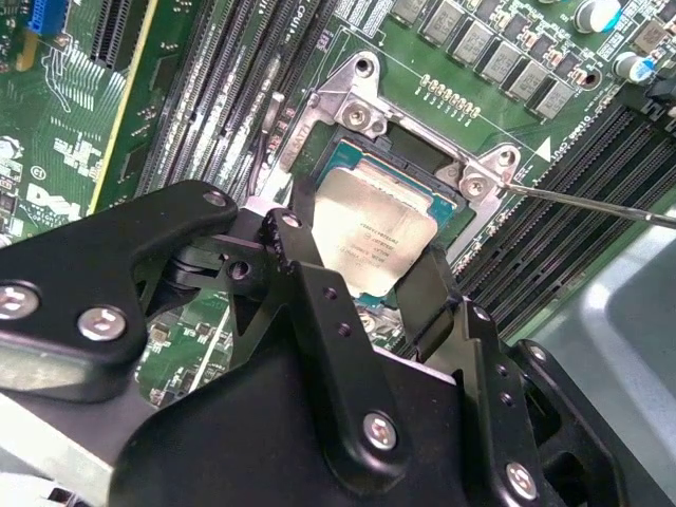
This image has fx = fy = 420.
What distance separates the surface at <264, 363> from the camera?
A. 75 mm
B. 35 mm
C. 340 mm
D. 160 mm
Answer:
A.
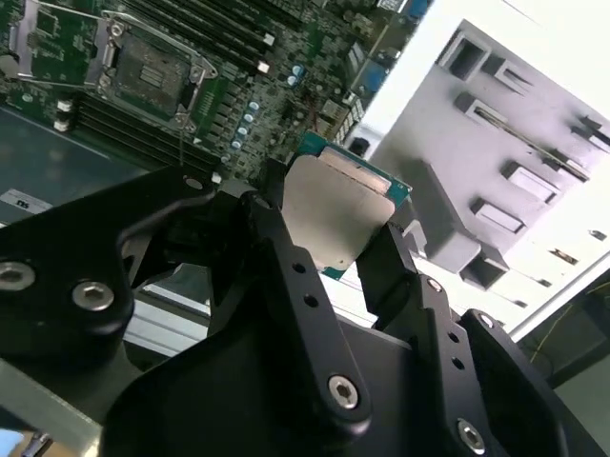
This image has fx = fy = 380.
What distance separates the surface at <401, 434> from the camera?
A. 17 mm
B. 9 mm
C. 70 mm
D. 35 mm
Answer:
C.
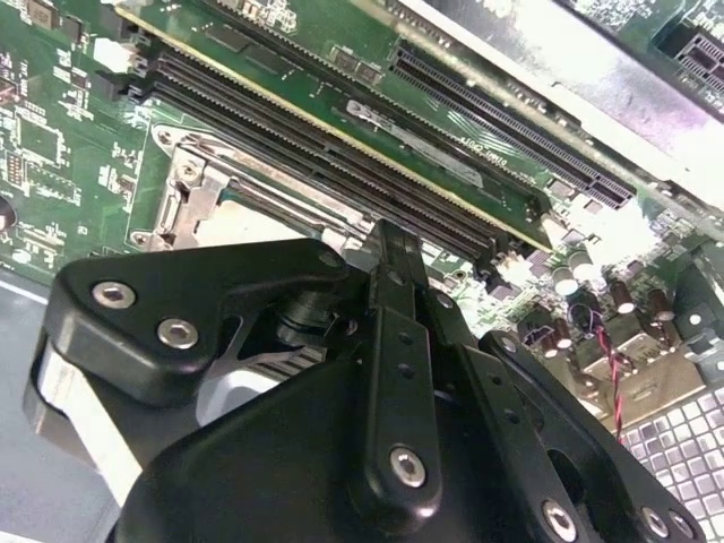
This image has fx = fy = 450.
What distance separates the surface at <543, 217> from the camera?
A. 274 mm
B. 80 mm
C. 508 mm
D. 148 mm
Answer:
D.
